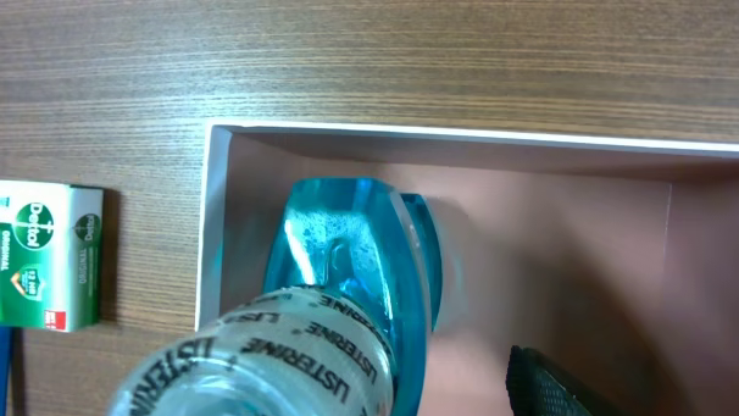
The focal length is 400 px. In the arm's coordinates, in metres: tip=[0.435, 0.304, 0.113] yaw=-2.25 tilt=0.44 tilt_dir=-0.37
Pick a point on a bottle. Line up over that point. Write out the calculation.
Bottle: pixel (301, 367)
Spot straight below the gripper: (419, 280)
Gap right in the image ~ -0.004 m
Gap up in the image ~ 0.017 m (measured parallel to the ground, though from here the point appears below the landing spot)
Image right, in the arm's axes = (cos(yaw), sin(yaw)) = (cos(-2.25), sin(-2.25)) = (-0.628, -0.778)
Image up, in the arm's axes = (-sin(yaw), cos(yaw)) = (0.778, -0.628)
Move = gap right * image right + gap up * image up = -0.004 * (-0.628, -0.778) + 0.017 * (0.778, -0.628) = (0.016, -0.008) m
Goal = tip + move = (0.435, 0.304) + (0.016, -0.008) = (0.451, 0.296) m
Length of the move = sqrt(0.016**2 + (-0.008)**2) = 0.018 m
Lined up already (within 0.02 m)? 0.018 < 0.02, so yes
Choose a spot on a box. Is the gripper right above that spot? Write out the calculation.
Box: pixel (611, 237)
Spot straight below the gripper: (419, 280)
Gap right in the image ~ 0.097 m
Gap up in the image ~ 0.026 m
Image right, in the arm's axes = (cos(yaw), sin(yaw)) = (cos(-2.25), sin(-2.25)) = (-0.628, -0.778)
Image up, in the arm's axes = (-sin(yaw), cos(yaw)) = (0.778, -0.628)
Move = gap right * image right + gap up * image up = 0.097 * (-0.628, -0.778) + 0.026 * (0.778, -0.628) = (-0.041, -0.092) m
Goal = tip + move = (0.435, 0.304) + (-0.041, -0.092) = (0.394, 0.212) m
Length of the move = sqrt((-0.041)**2 + (-0.092)**2) = 0.101 m
Lined up (within 0.02 m)? 0.101 >= 0.02, so no
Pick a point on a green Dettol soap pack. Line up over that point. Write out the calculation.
Green Dettol soap pack: pixel (50, 211)
Spot straight below the gripper: (419, 280)
Gap right in the image ~ -0.209 m
Gap up in the image ~ 0.037 m
Image right, in the arm's axes = (cos(yaw), sin(yaw)) = (cos(-2.25), sin(-2.25)) = (-0.628, -0.778)
Image up, in the arm's axes = (-sin(yaw), cos(yaw)) = (0.778, -0.628)
Move = gap right * image right + gap up * image up = -0.209 * (-0.628, -0.778) + 0.037 * (0.778, -0.628) = (0.160, 0.139) m
Goal = tip + move = (0.435, 0.304) + (0.160, 0.139) = (0.595, 0.443) m
Length of the move = sqrt(0.160**2 + 0.139**2) = 0.212 m
Lined up already (within 0.02 m)? 0.212 >= 0.02, so no
